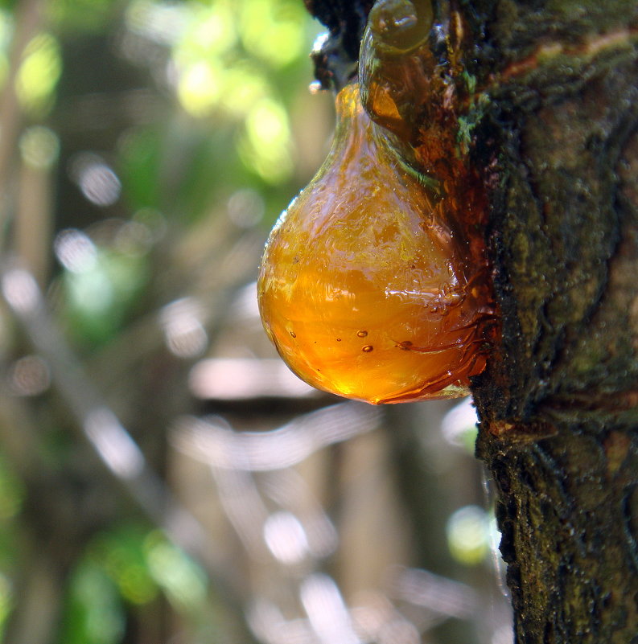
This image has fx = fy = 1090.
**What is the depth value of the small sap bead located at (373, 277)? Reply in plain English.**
The small sap bead located at (373, 277) lies at roughly 0.100 metres from the camera.

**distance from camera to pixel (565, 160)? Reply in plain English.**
From the lens, pixel (565, 160) is about 0.090 metres away.

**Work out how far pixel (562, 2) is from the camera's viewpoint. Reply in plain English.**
Seen from the camera, pixel (562, 2) lies at a depth of 0.091 metres.

